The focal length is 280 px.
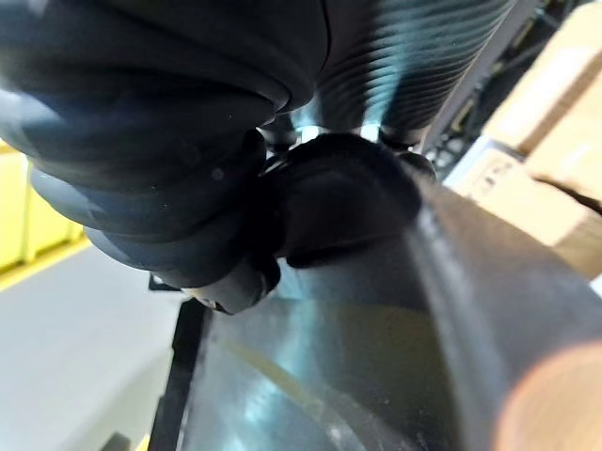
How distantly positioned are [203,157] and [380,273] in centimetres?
5.1

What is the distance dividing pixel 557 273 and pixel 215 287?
3.40 inches

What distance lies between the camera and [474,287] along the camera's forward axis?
0.197 feet

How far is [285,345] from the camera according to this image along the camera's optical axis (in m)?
0.102

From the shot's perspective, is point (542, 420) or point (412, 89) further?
point (412, 89)

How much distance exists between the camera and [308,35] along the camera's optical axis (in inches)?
2.04

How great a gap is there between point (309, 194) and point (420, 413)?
2.38 inches

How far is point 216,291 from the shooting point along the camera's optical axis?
8.1 centimetres

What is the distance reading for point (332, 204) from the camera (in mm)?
83

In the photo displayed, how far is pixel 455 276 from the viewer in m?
0.061

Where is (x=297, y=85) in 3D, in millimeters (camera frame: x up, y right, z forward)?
(33, 1, 62)

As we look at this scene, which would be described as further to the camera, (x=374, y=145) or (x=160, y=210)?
(x=374, y=145)

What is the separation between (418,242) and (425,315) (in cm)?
1.7

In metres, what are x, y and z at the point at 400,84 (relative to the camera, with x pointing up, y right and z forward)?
(0.040, 0.027, 0.074)

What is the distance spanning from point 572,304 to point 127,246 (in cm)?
10.3

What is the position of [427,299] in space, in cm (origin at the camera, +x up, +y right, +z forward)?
(-1.4, 2.9, 6.3)

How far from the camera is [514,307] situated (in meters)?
0.060

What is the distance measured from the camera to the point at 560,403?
0.054 m

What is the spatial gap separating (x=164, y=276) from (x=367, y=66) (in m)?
0.072

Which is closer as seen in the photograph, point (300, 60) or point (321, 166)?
point (300, 60)

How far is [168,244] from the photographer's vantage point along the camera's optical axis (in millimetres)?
66
